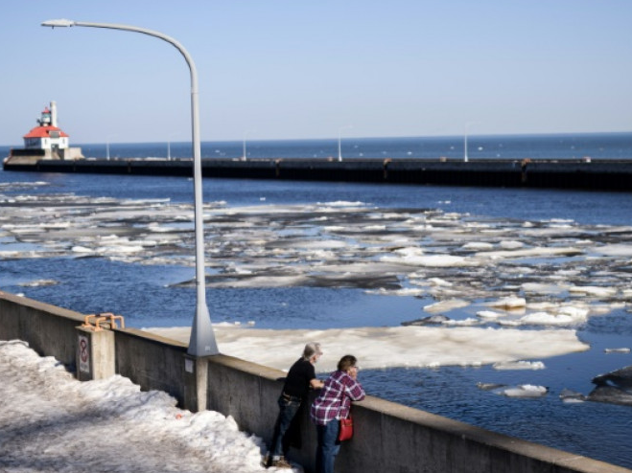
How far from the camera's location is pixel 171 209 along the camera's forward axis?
7399 centimetres

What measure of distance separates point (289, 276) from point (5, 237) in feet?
74.4

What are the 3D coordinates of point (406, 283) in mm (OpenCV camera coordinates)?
(2639, 1390, 32027)

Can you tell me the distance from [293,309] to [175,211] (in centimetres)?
4422

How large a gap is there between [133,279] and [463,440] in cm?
2569

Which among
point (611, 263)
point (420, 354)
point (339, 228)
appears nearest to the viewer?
point (420, 354)

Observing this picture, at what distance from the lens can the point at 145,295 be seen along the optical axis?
3209 cm

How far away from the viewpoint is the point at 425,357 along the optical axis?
21.4 meters

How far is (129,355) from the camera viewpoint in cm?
1811

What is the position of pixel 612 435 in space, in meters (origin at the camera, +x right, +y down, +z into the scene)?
(4.46, 2.99, 16.37)

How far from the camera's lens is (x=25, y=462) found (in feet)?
45.9

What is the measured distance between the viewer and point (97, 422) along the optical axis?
16154 millimetres

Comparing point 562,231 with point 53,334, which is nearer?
point 53,334

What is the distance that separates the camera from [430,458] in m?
11.9

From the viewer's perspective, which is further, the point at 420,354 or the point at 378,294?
the point at 378,294

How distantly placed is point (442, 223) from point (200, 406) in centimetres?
4000

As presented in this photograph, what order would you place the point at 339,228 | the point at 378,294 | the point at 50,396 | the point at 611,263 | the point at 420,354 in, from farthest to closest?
the point at 339,228, the point at 611,263, the point at 378,294, the point at 420,354, the point at 50,396

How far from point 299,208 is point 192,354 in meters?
55.3

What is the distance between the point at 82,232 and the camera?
179 ft

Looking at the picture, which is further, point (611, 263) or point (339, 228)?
point (339, 228)

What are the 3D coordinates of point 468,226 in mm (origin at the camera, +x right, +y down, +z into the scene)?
(7430, -490, 53262)

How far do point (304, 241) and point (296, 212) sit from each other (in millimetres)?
20837

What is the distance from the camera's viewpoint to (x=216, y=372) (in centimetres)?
1571
